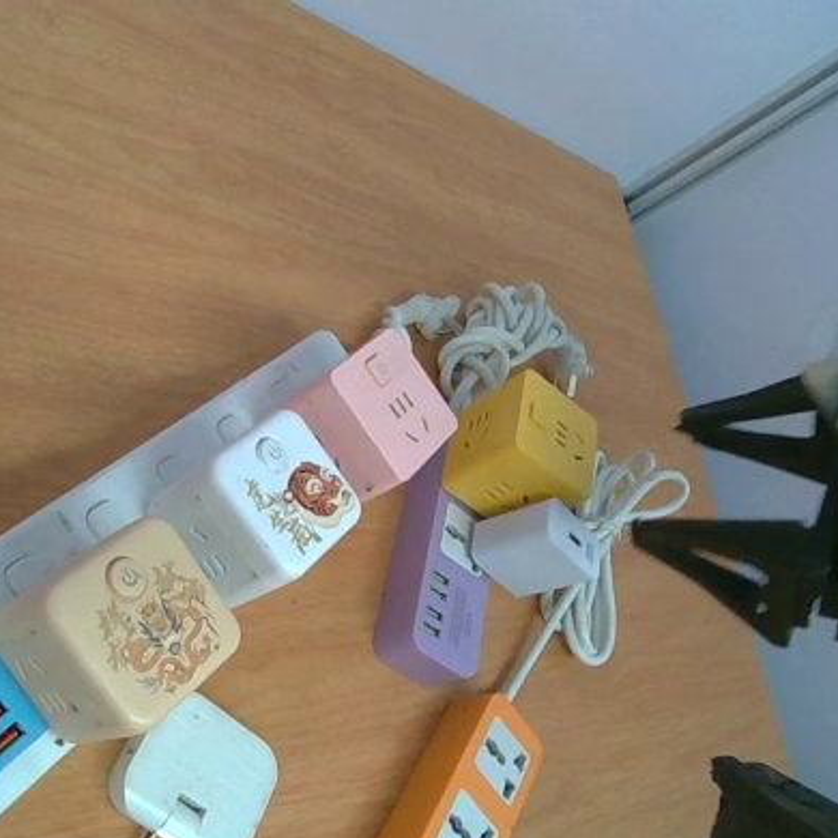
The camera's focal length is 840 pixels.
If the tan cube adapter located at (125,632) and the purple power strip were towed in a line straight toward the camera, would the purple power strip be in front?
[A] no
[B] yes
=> A
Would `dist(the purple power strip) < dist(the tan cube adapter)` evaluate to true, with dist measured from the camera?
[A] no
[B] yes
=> A
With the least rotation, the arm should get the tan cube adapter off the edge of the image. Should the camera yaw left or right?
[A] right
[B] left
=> A
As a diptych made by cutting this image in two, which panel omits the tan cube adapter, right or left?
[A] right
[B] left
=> A
